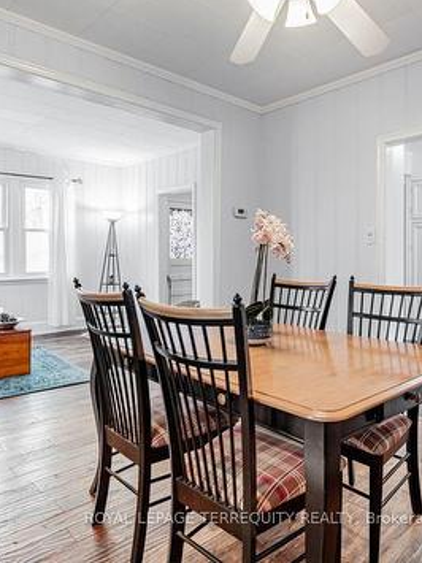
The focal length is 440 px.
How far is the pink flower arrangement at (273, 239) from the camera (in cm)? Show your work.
Edge pixels: (252, 222), (294, 247)
Actual span ≈ 21.6 cm
Span in pixels = √((294 - 252)² + (247 - 222)²) = 49 px
Distance from the camera = focal length · actual span / span in pixels = 440 · 21.6 / 49 = 194.0 cm
